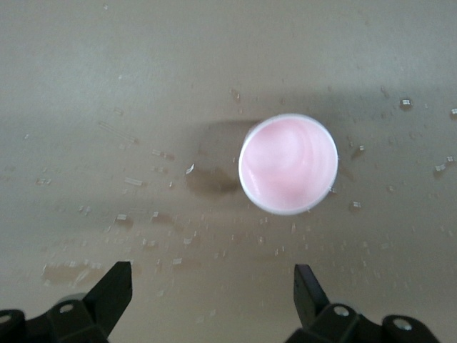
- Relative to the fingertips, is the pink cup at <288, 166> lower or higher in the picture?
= higher
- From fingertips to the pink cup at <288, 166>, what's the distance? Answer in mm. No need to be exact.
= 153
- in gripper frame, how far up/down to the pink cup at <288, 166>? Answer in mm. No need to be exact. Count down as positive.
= -60
